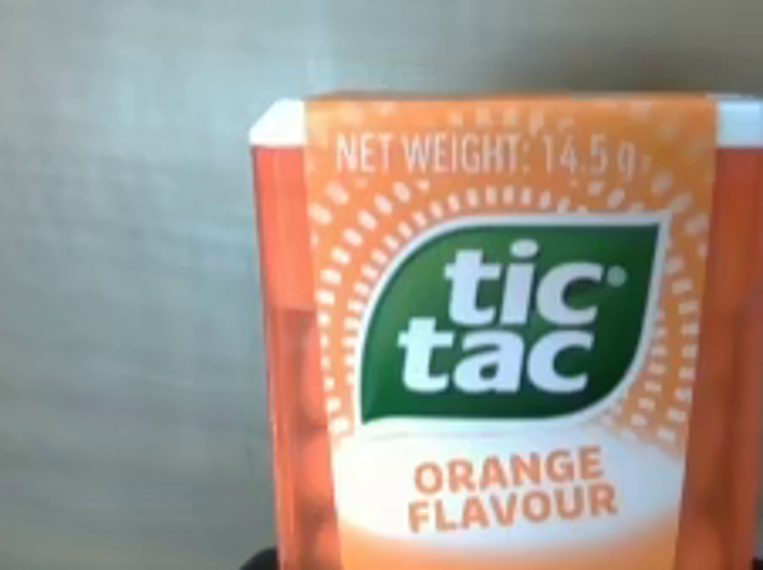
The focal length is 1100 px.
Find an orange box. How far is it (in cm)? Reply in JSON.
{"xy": [511, 237], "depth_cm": 7.3}
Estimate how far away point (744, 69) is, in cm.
13.3
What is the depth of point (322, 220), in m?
0.073
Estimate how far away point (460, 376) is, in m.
0.074
